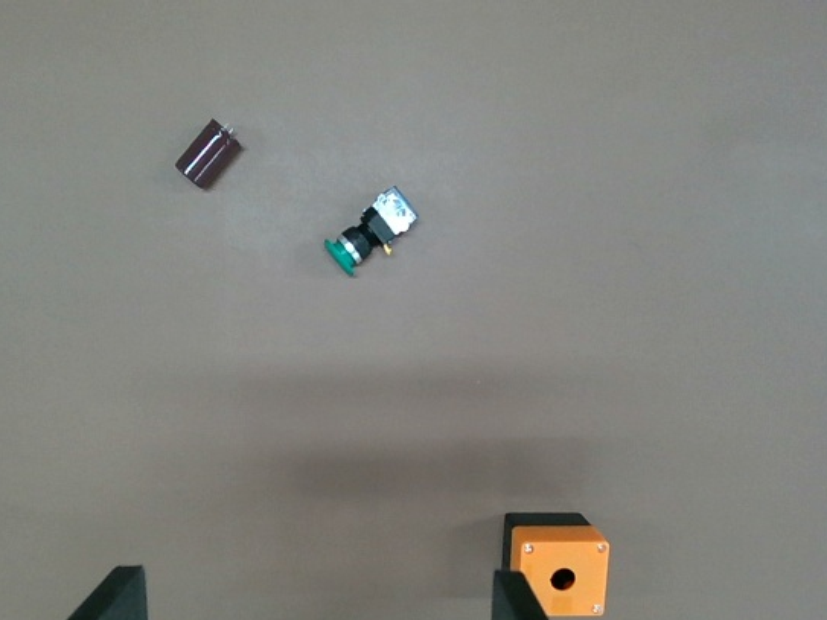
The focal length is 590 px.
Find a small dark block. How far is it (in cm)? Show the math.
Position in the image: (207, 151)
Edges: (187, 179), (231, 128)
Size in the image = √((231 − 187)² + (179 − 128)²) = 67 px
Physical size ≈ 5.6 cm
Depth = focal length × physical size ÷ size in the image = 590 × 5.6 ÷ 67 = 49.3 cm
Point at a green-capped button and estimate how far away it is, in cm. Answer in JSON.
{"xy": [369, 239], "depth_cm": 50.3}
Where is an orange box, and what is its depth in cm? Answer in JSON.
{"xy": [561, 567], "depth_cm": 51.3}
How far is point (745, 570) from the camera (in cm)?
57.8
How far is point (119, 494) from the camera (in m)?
0.56
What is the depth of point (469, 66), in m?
0.50
